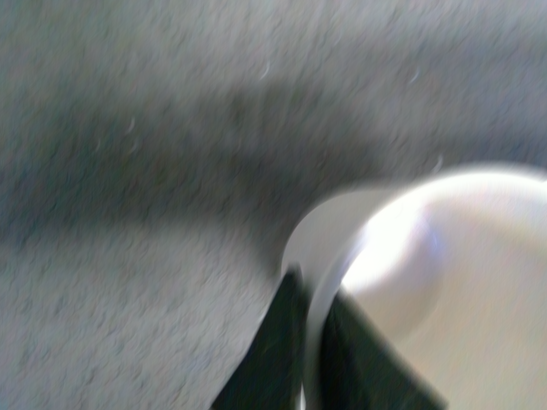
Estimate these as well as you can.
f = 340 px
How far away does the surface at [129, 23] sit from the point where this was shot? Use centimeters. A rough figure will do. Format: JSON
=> {"answer_cm": 20}
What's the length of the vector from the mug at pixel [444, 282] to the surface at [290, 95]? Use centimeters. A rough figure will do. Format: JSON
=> {"answer_cm": 13}
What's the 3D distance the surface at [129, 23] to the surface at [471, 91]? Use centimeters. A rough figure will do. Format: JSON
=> {"answer_cm": 21}
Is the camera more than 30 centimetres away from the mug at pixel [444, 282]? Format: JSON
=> {"answer": false}
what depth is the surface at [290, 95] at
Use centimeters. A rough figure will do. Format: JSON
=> {"answer_cm": 20}
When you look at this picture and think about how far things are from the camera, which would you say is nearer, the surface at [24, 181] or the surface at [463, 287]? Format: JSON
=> {"answer": "surface at [463, 287]"}
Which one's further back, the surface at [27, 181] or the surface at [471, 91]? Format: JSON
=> {"answer": "surface at [471, 91]"}
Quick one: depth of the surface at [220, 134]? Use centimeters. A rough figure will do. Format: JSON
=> {"answer_cm": 20}
